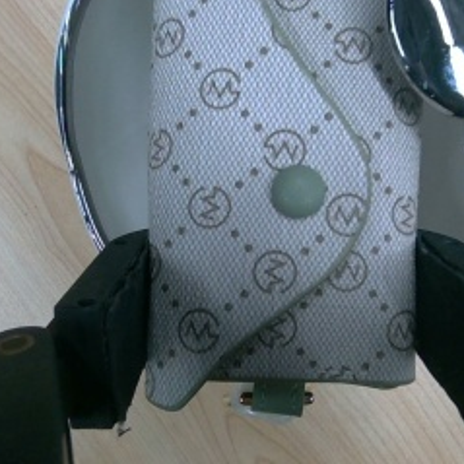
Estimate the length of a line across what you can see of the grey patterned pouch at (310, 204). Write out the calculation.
Real size ≈ 5.4 cm
Edges: (149, 201), (415, 206)
Apparent size = sqrt((415 - 149)^2 + (206 - 201)^2) = 266 px
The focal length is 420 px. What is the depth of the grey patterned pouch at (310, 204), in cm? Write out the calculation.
Depth = focal length * real size / apparent size = 420 * 5.4 / 266 = 8.5 cm
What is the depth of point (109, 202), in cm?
12.9
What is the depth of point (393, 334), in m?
0.08
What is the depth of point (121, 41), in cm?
11.5
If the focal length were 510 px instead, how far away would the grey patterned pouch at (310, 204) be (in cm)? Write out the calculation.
Depth = focal length * real size / apparent size = 510 * 5.4 / 266 = 10.4 cm
